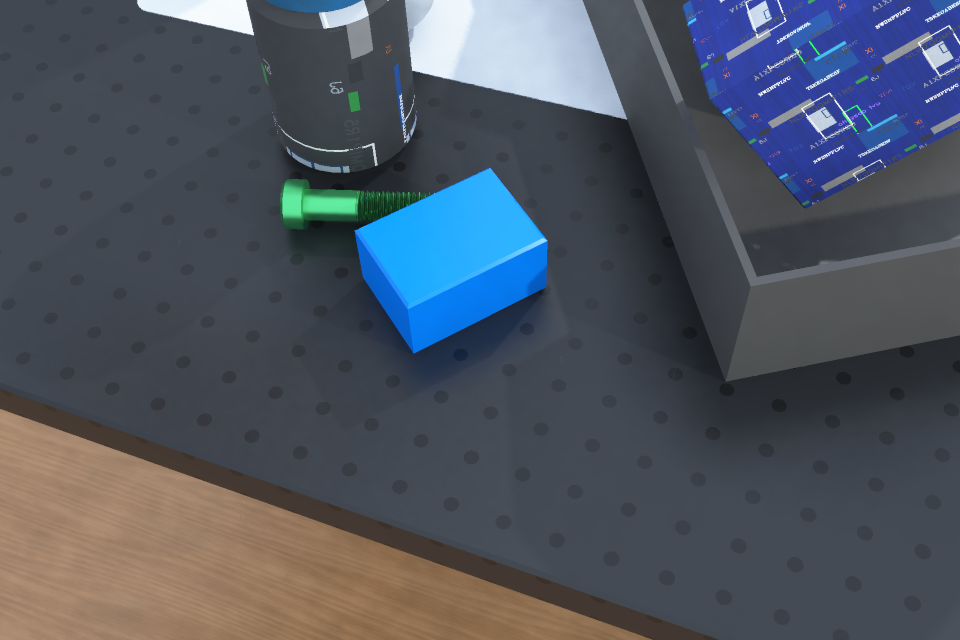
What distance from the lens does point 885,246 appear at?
0.603m

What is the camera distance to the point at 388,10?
56.8 cm

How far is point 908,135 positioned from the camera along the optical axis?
529 millimetres

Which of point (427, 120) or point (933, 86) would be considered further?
point (427, 120)

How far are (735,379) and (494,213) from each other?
0.134m

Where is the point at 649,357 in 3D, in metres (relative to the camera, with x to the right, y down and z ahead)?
(0.079, 0.017, 0.576)

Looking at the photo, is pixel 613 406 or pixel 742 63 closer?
pixel 742 63

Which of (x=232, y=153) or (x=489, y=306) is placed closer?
(x=489, y=306)

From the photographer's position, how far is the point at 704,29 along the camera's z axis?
525 mm

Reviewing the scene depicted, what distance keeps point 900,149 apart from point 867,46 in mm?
65

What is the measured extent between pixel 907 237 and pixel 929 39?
5.55 inches

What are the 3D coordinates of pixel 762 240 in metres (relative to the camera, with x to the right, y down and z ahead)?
(0.138, -0.039, 0.608)

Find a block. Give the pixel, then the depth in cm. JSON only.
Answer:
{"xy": [452, 259], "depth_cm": 56.1}

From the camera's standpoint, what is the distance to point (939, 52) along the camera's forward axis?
1.620 feet

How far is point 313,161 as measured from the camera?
2.078 ft

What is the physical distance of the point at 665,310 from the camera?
0.590 m

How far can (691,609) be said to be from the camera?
1.666 ft

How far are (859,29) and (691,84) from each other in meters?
0.190
